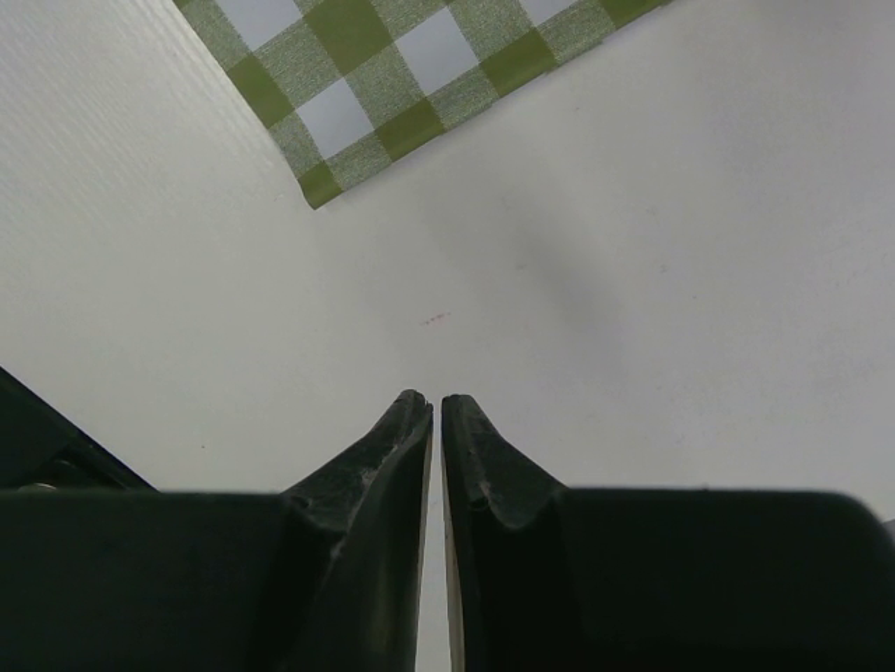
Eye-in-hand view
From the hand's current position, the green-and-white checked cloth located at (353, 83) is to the left.
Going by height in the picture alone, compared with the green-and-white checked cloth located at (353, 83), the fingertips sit lower.
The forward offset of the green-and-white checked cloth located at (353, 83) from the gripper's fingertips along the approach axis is 0.13 m.
